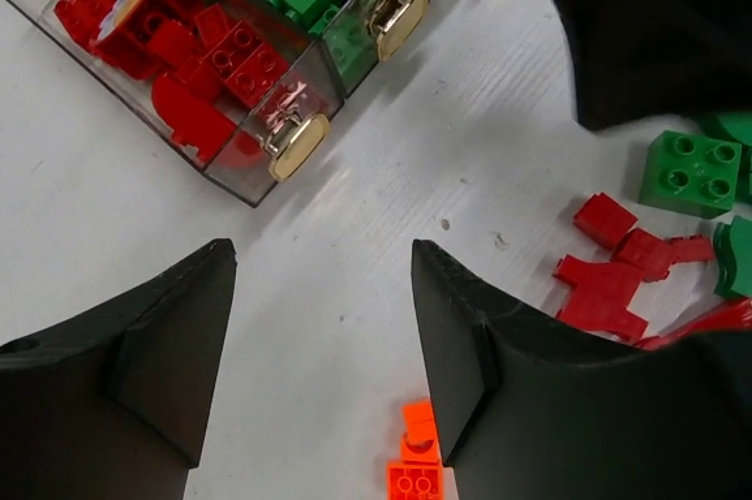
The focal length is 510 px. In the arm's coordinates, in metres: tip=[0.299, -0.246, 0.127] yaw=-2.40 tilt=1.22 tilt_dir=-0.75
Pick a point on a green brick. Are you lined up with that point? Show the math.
Green brick: at (692, 168)
Going straight down, the gripper lands at: (376, 297)
Error right in the image: about 0.146 m
Error up in the image: about 0.048 m
Image right, in the arm's axes = (cos(yaw), sin(yaw)) = (cos(-2.40), sin(-2.40)) = (-0.737, -0.675)
Image up, in the arm's axes = (-sin(yaw), cos(yaw)) = (0.675, -0.737)
Move = error right * image right + error up * image up = 0.146 * (-0.737, -0.675) + 0.048 * (0.675, -0.737) = (-0.075, -0.134) m
New position = tip + move = (0.299, -0.246) + (-0.075, -0.134) = (0.224, -0.380) m
Distance to move = sqrt((-0.075)^2 + (-0.134)^2) = 0.154 m
Lined up (within 0.02 m)? 0.154 >= 0.02, so no
